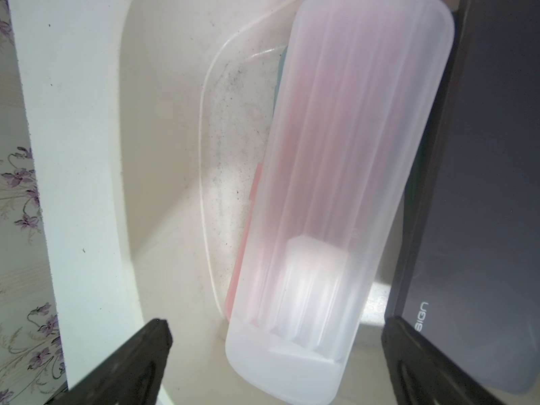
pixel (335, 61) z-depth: 11 centimeters
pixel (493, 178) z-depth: 11 centimeters
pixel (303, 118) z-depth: 12 centimeters
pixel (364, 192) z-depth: 12 centimeters
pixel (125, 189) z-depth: 14 centimeters
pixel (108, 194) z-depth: 24 centimeters
